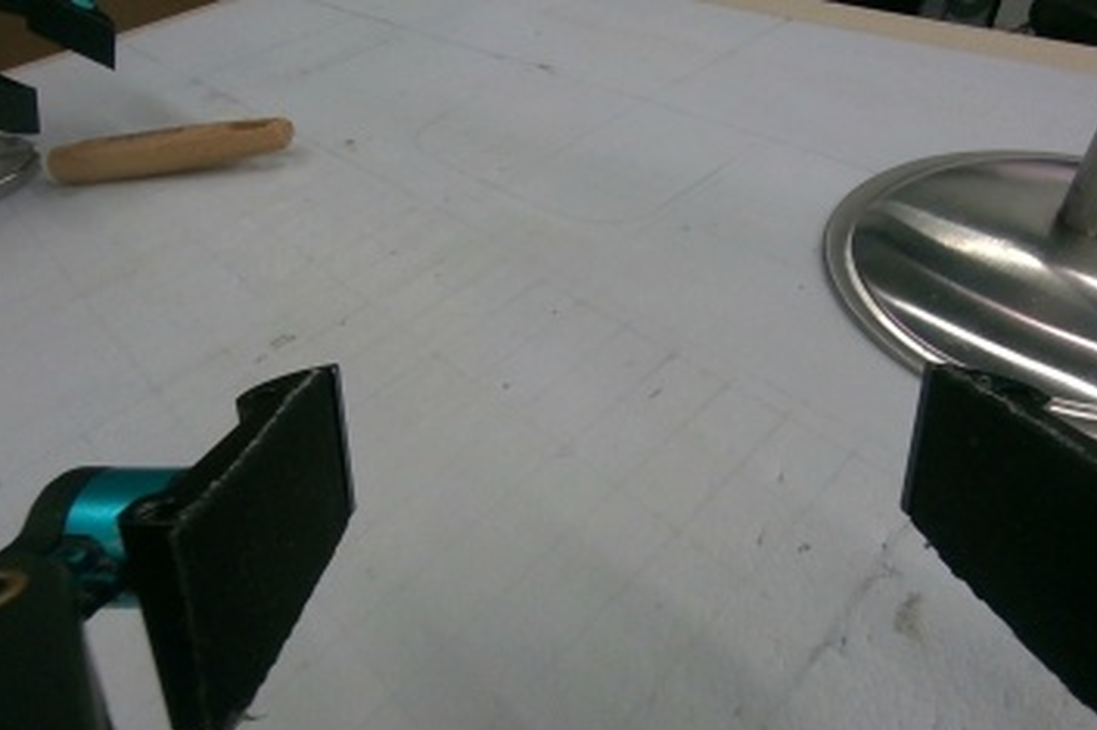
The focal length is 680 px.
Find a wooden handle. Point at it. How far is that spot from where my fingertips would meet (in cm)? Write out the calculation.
Where the fingertips would meet: pixel (609, 411), depth ≈ 11.2 cm
Wooden handle: pixel (200, 147), depth ≈ 31.9 cm
Ahead = object depth − fingertip depth = 31.9 − 11.2 = 20.7 cm
Right of the fingertips ≈ -17.7 cm
Down from the fingertips ≈ -11.3 cm
Distance = √(ahead² + right² + down²) = √(20.7² + (-17.7)² + (-11.3)²) = 29.5 cm
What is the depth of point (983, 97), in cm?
30.4
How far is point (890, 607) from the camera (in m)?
0.15
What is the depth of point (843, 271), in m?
0.22
